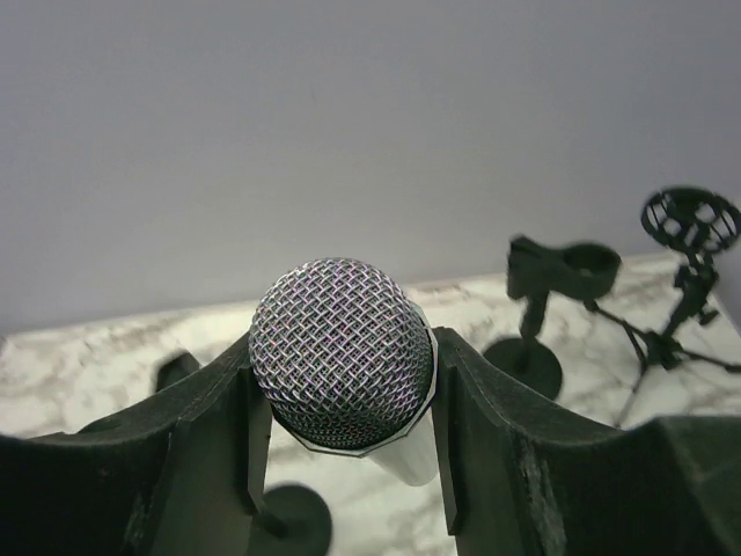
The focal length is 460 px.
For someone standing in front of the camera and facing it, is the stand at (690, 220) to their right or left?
left

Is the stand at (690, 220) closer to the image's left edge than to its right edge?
no

